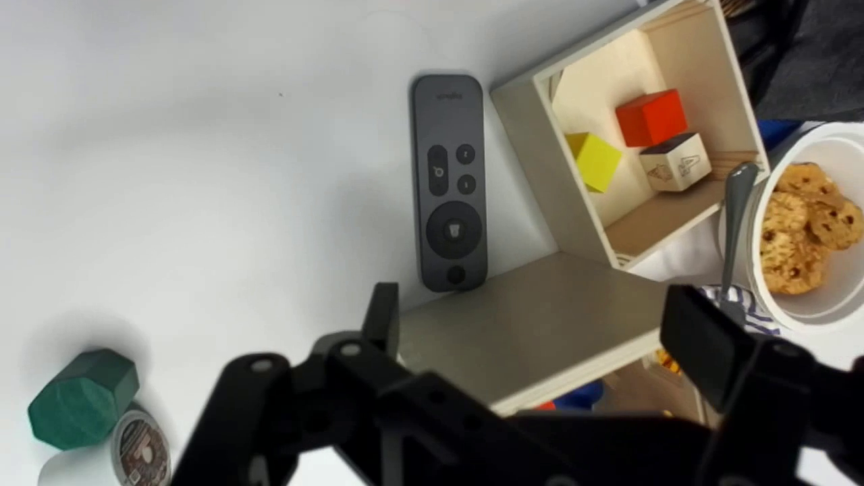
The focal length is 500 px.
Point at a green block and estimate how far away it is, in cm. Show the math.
Pixel: (82, 398)
Edges: (53, 378), (116, 422)
Apparent size = √((116 - 53)² + (422 - 378)²) = 77 px
True size ≈ 3.8 cm
Depth = focal length · true size / apparent size = 500 · 3.8 / 77 = 24.7 cm
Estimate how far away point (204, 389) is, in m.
0.306
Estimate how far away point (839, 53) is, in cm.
33.9
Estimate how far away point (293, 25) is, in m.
0.285
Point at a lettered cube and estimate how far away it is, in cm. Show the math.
Pixel: (676, 161)
Edges: (666, 140), (687, 189)
Apparent size = √((687 - 666)² + (189 - 140)²) = 53 px
True size ≈ 3.7 cm
Depth = focal length · true size / apparent size = 500 · 3.7 / 53 = 34.9 cm
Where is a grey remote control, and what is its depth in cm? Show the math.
Pixel: (451, 182)
Edges: (446, 74), (452, 292)
Apparent size = √((452 - 446)² + (292 - 74)²) = 218 px
True size ≈ 14.0 cm
Depth = focal length · true size / apparent size = 500 · 14.0 / 218 = 32.1 cm
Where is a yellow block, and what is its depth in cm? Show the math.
Pixel: (596, 161)
Edges: (588, 132), (608, 184)
Apparent size = √((608 - 588)² + (184 - 132)²) = 56 px
True size ≈ 3.7 cm
Depth = focal length · true size / apparent size = 500 · 3.7 / 56 = 33.0 cm
